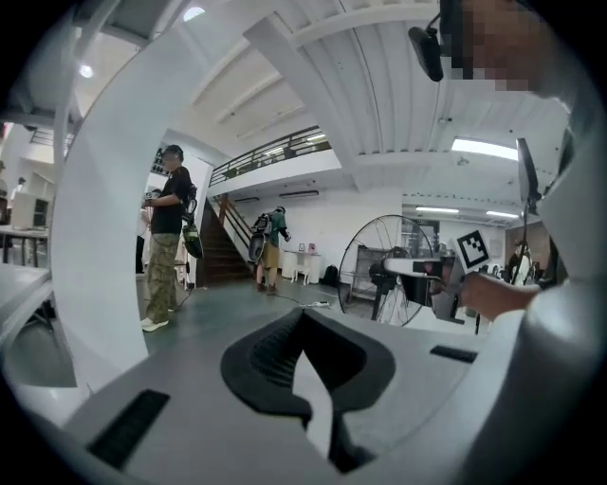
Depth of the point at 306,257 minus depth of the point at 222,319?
2.52 m.
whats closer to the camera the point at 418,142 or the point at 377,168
The point at 418,142.
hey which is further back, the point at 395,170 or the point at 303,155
The point at 303,155.
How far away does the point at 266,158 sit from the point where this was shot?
4.07 m.
